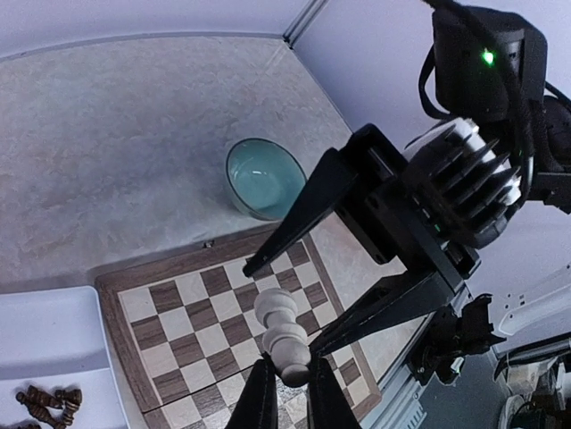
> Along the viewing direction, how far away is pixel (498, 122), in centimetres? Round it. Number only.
16
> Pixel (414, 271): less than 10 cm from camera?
No
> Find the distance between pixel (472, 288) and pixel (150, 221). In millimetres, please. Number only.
725
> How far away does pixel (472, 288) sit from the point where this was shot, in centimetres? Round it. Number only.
68
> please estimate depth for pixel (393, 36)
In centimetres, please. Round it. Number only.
60
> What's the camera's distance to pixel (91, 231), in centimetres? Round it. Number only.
31
